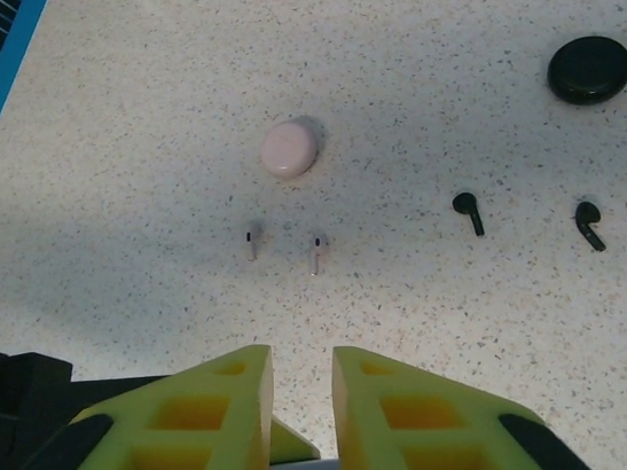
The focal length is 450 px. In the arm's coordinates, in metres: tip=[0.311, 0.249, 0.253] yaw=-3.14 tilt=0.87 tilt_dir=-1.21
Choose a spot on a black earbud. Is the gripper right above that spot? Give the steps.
Black earbud: pixel (465, 202)
Spot straight below the gripper: (437, 362)
Offset right in the image ≈ 0.032 m
Offset up in the image ≈ 0.106 m
Image right, in the arm's axes = (cos(yaw), sin(yaw)) = (cos(-3.14), sin(-3.14)) = (-1.000, -0.002)
Image up, in the arm's axes = (-sin(yaw), cos(yaw)) = (0.002, -1.000)
Move = offset right × image right + offset up × image up = 0.032 × (-1.000, -0.002) + 0.106 × (0.002, -1.000) = (-0.032, -0.106) m
New position = tip + move = (0.311, 0.249) + (-0.032, -0.106) = (0.279, 0.143) m
Length of the move = √((-0.032)² + (-0.106)²) = 0.111 m
Lined up (within 0.02 m)? 0.111 ≥ 0.02, so no
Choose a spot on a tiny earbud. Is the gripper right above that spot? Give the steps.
Tiny earbud: pixel (587, 213)
Spot straight below the gripper: (437, 362)
Offset right in the image ≈ 0.103 m
Offset up in the image ≈ 0.088 m
Image right, in the arm's axes = (cos(yaw), sin(yaw)) = (cos(-3.14), sin(-3.14)) = (-1.000, -0.002)
Image up, in the arm's axes = (-sin(yaw), cos(yaw)) = (0.002, -1.000)
Move = offset right × image right + offset up × image up = 0.103 × (-1.000, -0.002) + 0.088 × (0.002, -1.000) = (-0.103, -0.088) m
New position = tip + move = (0.311, 0.249) + (-0.103, -0.088) = (0.208, 0.161) m
Length of the move = √((-0.103)² + (-0.088)²) = 0.135 m
Lined up (within 0.02 m)? 0.135 ≥ 0.02, so no
